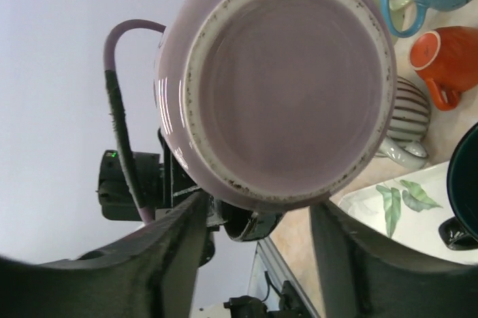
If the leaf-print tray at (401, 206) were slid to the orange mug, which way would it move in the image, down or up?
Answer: up
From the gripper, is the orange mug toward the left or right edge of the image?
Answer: right
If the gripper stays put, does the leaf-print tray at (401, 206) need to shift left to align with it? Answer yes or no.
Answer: yes
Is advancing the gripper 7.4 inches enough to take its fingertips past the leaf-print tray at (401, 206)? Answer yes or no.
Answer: yes
